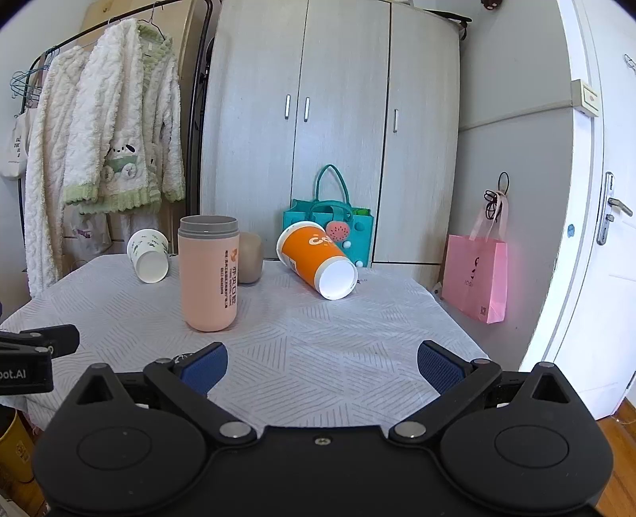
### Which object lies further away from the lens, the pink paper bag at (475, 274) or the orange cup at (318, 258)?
The pink paper bag

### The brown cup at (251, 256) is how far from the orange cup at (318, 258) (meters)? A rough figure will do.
0.09 m

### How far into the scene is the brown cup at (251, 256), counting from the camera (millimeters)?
403 mm

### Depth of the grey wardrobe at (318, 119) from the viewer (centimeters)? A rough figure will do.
101 cm

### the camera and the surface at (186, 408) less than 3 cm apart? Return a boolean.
False

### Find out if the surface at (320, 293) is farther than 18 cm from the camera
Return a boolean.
True

